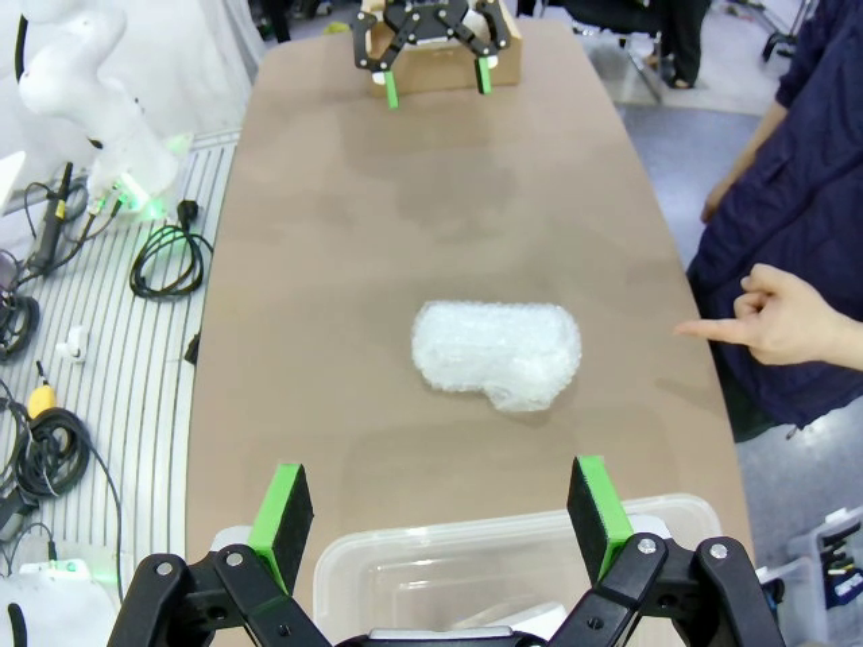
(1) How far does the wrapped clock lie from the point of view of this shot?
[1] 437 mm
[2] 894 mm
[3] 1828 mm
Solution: 1
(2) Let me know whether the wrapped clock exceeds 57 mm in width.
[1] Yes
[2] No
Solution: 1
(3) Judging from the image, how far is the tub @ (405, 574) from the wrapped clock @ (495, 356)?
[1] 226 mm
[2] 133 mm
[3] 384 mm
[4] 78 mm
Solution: 1
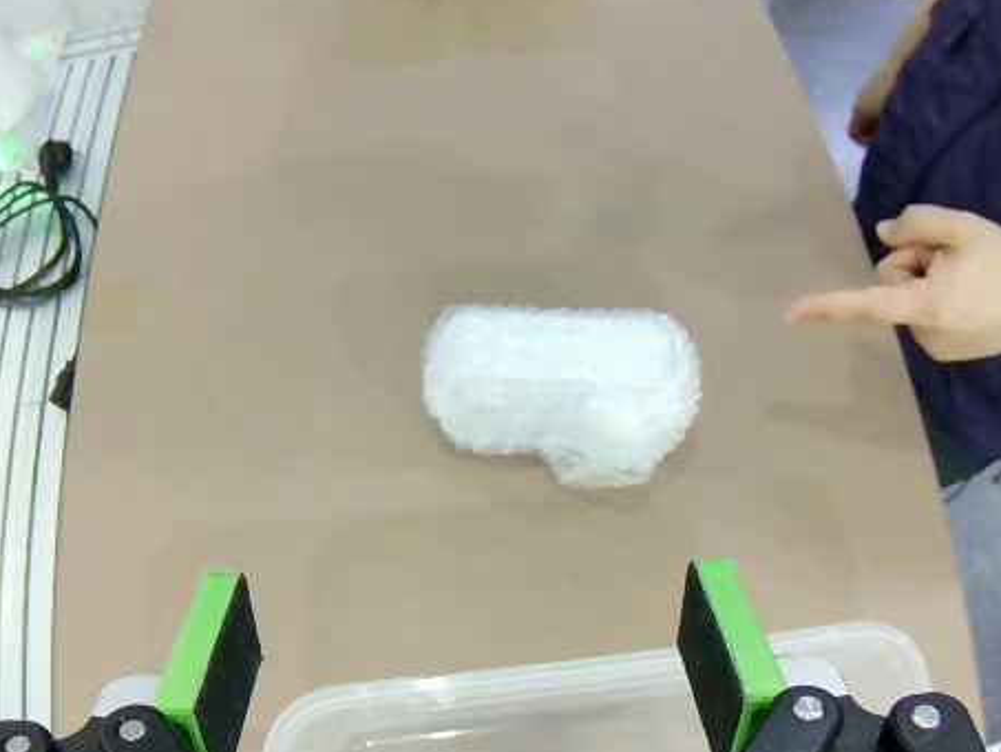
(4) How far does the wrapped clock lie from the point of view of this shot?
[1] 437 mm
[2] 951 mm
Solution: 1
